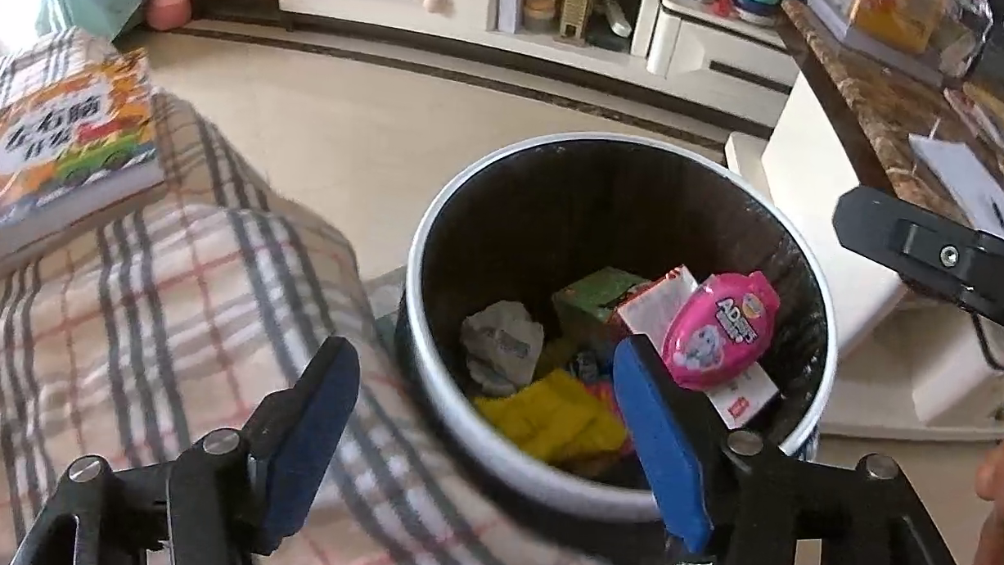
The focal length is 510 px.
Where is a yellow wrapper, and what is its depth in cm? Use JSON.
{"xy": [556, 418], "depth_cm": 20.2}
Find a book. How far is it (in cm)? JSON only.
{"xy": [65, 152], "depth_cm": 24.5}
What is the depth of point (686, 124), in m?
1.245
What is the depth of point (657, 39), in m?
1.147
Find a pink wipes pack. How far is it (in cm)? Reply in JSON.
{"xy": [721, 328], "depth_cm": 20.4}
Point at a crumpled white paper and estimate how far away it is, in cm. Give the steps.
Position in the image: (502, 341)
Endpoints: (466, 367), (543, 329)
Size in the image = sqrt((543 - 466)**2 + (367 - 329)**2) = 86 px
Real size ~ 5.4 cm
Distance = focal length * real size / size in the image = 510 * 5.4 / 86 = 32.0 cm
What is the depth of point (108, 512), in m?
0.051
